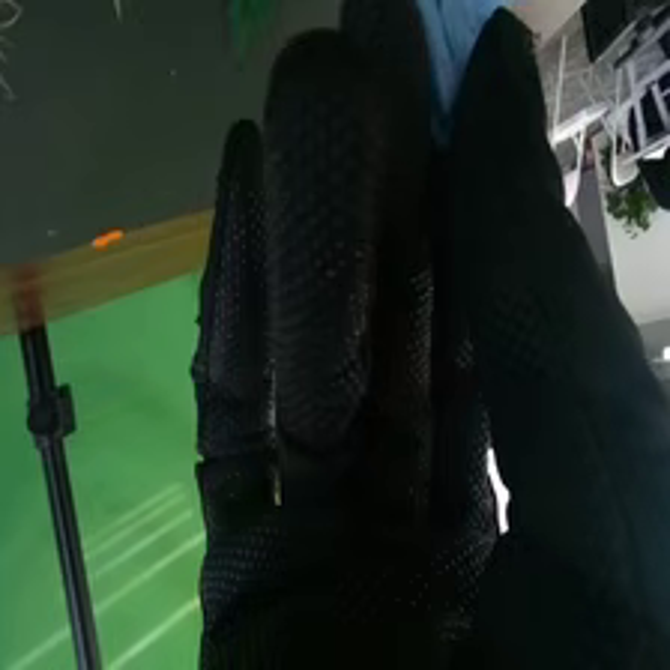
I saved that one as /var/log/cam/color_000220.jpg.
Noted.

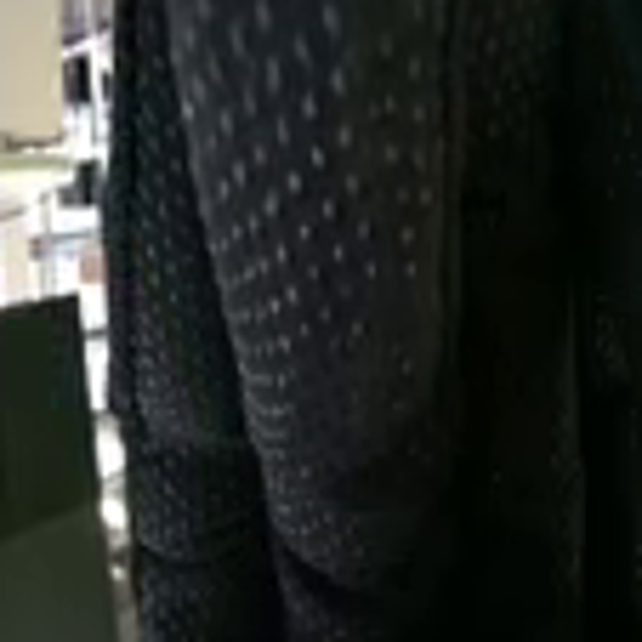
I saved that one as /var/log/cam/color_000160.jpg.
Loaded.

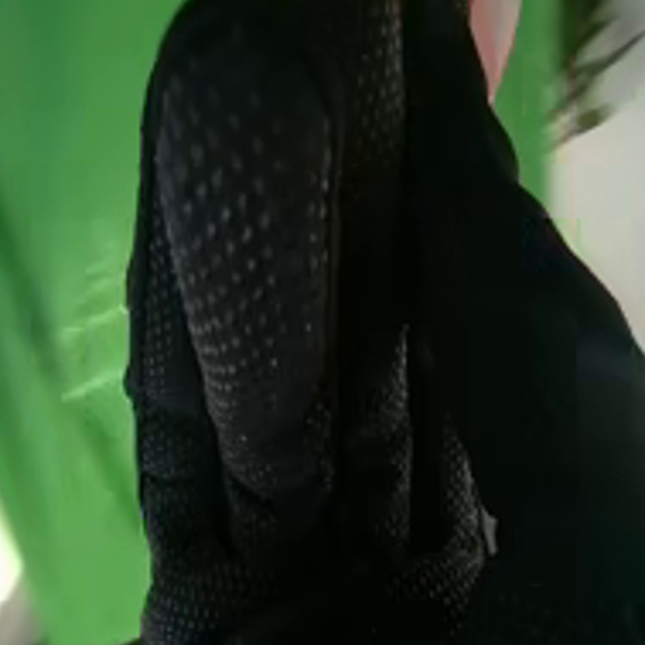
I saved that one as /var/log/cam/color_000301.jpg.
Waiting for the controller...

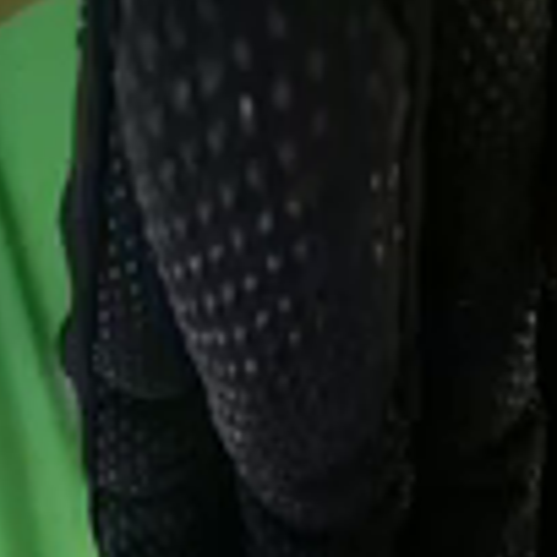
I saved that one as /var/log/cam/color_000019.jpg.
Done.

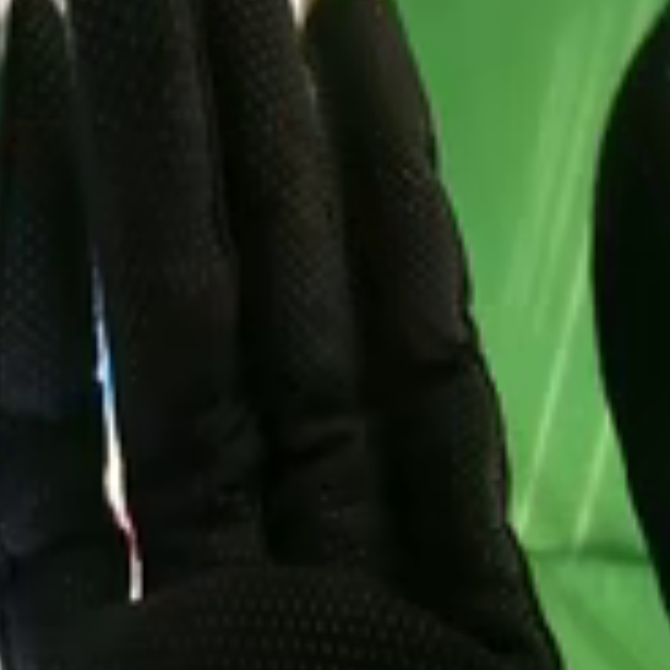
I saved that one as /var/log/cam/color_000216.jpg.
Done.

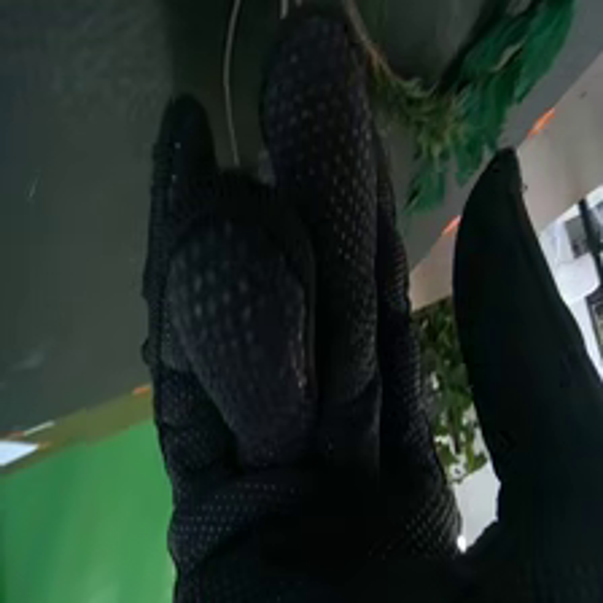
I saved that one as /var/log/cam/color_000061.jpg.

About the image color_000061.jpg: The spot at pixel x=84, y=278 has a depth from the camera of 6 in.
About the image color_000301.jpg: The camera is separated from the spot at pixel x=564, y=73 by 97 in.
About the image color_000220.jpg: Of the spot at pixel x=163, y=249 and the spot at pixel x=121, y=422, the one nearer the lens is the spot at pixel x=163, y=249.
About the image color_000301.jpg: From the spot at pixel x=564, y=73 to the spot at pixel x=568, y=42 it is 4 in.
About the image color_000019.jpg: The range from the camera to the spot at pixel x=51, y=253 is 55 in.
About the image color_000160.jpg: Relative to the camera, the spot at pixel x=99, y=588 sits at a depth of 35 in.
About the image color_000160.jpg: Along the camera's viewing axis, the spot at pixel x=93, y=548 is 35 in out.
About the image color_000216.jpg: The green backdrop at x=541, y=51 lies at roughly 49 in from the camera.
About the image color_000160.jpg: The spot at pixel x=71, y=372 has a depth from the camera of 34 in.
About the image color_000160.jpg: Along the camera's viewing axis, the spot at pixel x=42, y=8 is 80 in out.
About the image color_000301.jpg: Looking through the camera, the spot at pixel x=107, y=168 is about 43 in away.
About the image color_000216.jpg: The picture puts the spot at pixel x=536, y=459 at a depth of 54 in.
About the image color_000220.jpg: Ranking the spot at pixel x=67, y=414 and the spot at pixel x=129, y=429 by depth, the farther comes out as the spot at pixel x=129, y=429.
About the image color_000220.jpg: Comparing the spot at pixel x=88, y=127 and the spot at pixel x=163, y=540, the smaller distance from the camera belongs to the spot at pixel x=88, y=127.
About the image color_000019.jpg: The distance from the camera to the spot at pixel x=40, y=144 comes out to 54 in.
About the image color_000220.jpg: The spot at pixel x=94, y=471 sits 40 in from the camera.
